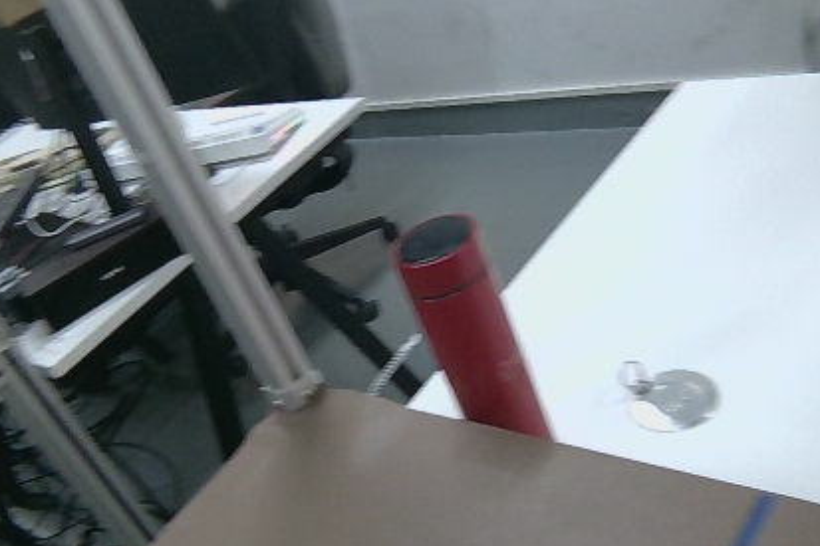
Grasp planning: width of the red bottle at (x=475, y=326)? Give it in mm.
57 millimetres
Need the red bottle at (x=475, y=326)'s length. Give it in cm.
15.9 centimetres
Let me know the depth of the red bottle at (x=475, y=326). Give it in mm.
617 millimetres
